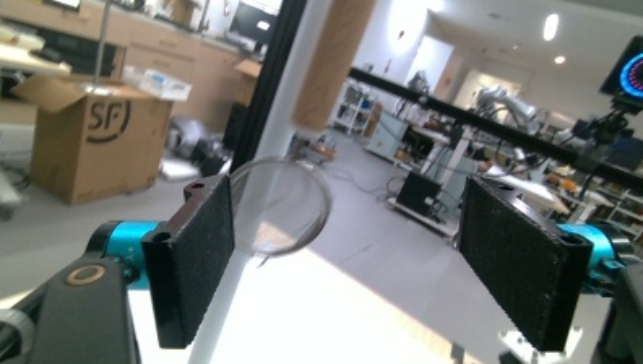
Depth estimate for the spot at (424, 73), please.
4.88 m
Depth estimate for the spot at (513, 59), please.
4.84 m
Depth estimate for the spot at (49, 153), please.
1.57 m
